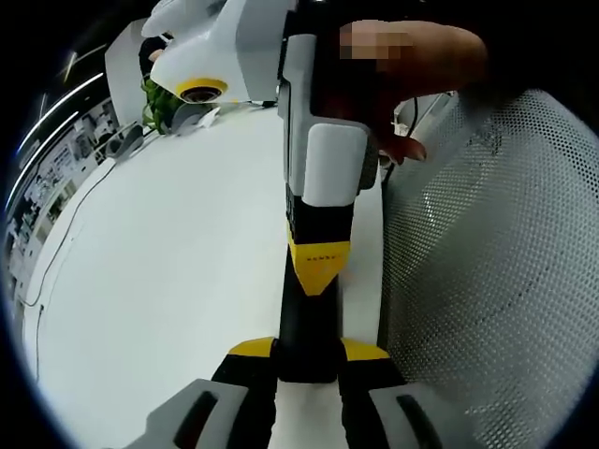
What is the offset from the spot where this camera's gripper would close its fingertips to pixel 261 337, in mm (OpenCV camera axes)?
(-31, 18, 0)

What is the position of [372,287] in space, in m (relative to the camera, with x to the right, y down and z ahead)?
(0.049, 0.037, 0.145)

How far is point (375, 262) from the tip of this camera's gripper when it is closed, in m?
0.07

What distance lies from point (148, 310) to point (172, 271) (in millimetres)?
47

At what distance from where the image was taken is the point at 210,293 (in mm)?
144

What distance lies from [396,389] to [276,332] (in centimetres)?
9.4

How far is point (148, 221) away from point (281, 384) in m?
0.25

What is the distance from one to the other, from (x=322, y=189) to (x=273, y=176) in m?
0.19

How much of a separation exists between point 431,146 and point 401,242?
10.1 cm

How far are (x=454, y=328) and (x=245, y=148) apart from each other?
0.35m

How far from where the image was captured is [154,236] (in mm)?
183

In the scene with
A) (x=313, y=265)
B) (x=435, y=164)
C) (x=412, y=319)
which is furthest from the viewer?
(x=435, y=164)

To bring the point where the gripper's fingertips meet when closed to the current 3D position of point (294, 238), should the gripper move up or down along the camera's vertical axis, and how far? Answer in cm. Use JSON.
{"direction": "up", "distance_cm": 5.1}

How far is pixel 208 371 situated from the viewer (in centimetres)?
10.5

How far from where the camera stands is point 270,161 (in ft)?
0.85

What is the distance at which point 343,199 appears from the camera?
0.217 ft

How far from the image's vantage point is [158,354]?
10.7 centimetres

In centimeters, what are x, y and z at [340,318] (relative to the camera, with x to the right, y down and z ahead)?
(2.2, 5.6, 13.1)

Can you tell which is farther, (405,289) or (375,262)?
(375,262)

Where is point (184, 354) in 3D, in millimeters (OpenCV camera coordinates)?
(-96, 88, 111)

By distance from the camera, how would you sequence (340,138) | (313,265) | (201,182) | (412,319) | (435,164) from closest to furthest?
1. (340,138)
2. (313,265)
3. (412,319)
4. (435,164)
5. (201,182)

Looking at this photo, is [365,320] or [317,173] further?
[365,320]

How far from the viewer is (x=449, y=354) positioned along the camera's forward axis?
7.9 cm

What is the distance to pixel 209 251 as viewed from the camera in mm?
170

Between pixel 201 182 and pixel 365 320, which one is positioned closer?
pixel 365 320

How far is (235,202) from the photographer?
0.685ft

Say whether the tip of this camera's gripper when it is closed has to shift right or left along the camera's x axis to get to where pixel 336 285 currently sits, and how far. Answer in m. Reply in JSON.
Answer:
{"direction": "right", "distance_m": 0.022}
